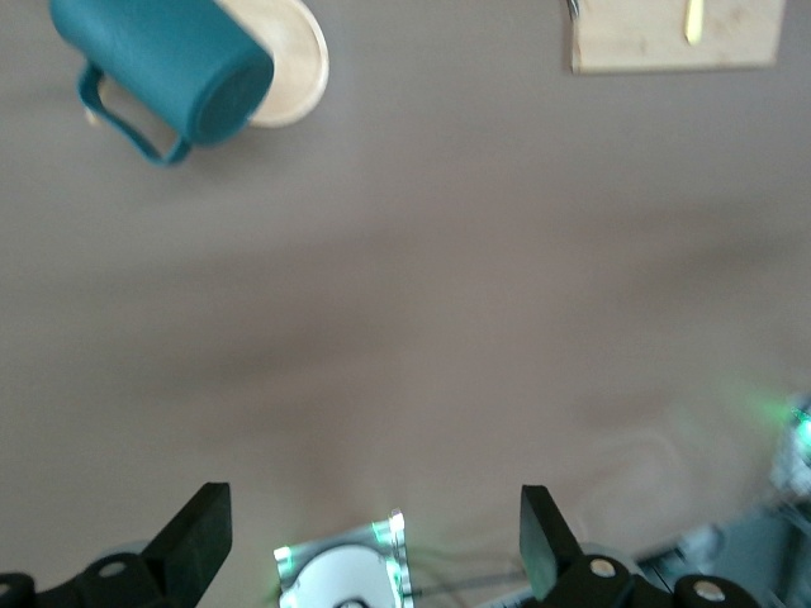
Operator: How far must the fingertips go to be at the cup @ [165, 70]? (Unit: cm) Leave out the unit.
Robot: 26.7
